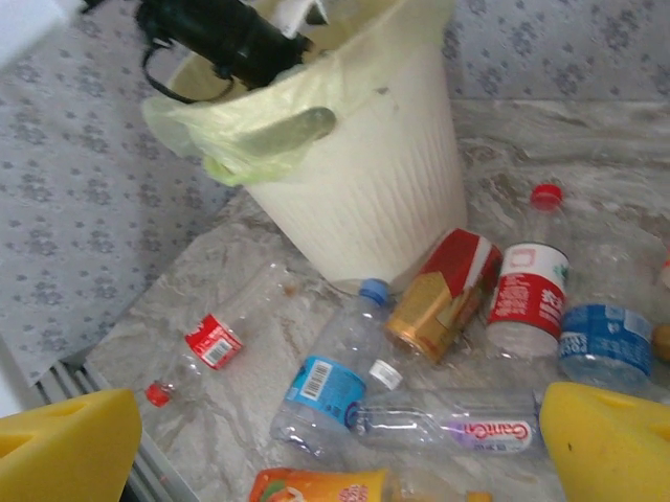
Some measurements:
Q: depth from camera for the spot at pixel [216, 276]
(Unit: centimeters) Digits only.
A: 67.3
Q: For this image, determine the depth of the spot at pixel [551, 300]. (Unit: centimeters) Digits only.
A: 36.4
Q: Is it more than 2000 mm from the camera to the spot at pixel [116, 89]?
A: No
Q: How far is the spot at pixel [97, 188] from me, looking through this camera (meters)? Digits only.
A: 0.683
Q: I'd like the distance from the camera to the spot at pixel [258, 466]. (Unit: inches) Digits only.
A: 17.1
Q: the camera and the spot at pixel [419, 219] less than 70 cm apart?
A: Yes
